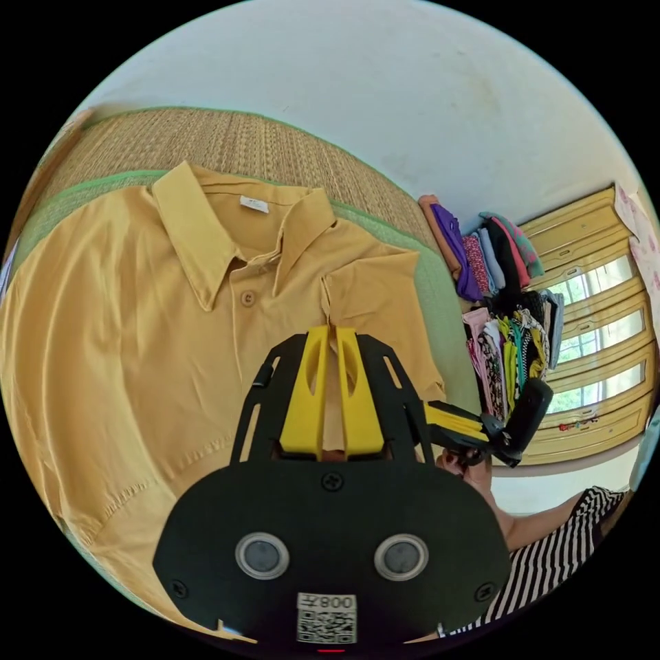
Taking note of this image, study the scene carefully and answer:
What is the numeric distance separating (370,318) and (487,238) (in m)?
1.33

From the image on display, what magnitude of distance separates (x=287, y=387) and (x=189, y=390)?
143mm

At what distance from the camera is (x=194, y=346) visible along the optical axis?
164 millimetres

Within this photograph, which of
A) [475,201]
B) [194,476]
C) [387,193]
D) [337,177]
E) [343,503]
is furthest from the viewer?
[475,201]

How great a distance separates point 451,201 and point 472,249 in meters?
0.39

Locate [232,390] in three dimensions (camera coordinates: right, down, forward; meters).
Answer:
(-0.107, 0.058, 0.181)

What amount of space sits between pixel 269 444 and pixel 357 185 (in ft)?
1.98

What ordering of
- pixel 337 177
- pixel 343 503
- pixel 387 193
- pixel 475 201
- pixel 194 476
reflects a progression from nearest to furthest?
pixel 343 503 < pixel 194 476 < pixel 337 177 < pixel 387 193 < pixel 475 201

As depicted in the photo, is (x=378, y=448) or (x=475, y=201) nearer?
(x=378, y=448)

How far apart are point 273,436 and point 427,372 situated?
1.312 feet

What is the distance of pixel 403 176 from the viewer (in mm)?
631

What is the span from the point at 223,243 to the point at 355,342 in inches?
6.93

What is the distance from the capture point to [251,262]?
0.18m

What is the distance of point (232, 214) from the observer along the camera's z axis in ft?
0.70

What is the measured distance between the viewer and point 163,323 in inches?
5.81

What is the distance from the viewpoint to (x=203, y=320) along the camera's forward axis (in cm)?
17.4

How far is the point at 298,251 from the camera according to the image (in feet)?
0.80

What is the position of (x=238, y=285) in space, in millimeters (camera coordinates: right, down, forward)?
(-110, -56, 199)

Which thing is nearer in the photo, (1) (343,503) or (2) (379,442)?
(1) (343,503)

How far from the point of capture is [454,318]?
636 millimetres

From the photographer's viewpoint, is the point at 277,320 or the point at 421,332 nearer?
the point at 277,320

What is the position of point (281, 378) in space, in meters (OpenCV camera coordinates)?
(-0.025, 0.020, 0.086)

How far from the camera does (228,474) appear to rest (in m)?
0.05
